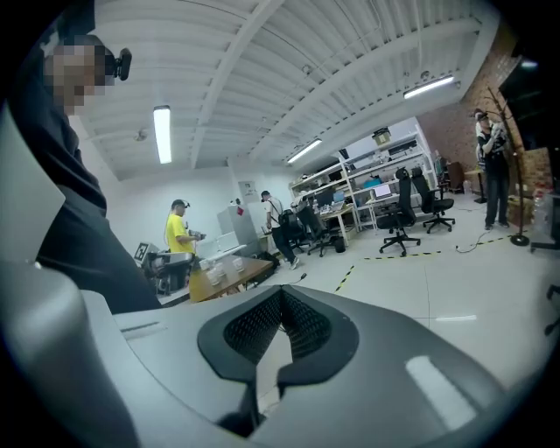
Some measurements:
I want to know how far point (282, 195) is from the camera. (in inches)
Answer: roughly 164.5 inches
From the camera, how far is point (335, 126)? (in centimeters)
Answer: roughly 298.2 centimeters
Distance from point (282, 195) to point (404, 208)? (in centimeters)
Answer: roughly 329.5 centimeters
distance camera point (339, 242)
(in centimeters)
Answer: roughly 230.7 centimeters
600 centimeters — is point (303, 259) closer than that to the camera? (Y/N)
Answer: Y
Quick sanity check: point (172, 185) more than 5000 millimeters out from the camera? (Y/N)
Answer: N
